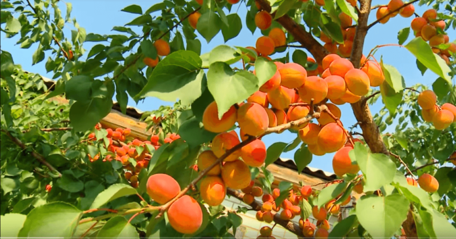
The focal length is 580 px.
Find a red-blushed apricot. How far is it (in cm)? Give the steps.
Position in the image: (186, 215)
Opposite edges: (182, 195), (188, 233)
Apparent size = √((188 − 182)² + (233 − 195)²) = 38 px
True size ≈ 4.5 cm
Depth = focal length × true size ÷ apparent size = 580 × 4.5 ÷ 38 = 68.7 cm
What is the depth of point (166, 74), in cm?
73.7
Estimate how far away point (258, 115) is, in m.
0.71
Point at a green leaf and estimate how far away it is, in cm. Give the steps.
Position in the image: (176, 79)
Opposite edges: (135, 100), (202, 62)
Apparent size = √((202 − 135)² + (100 − 62)²) = 77 px
True size ≈ 9.7 cm
Depth = focal length × true size ÷ apparent size = 580 × 9.7 ÷ 77 = 73.1 cm
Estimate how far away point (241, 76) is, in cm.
71.6
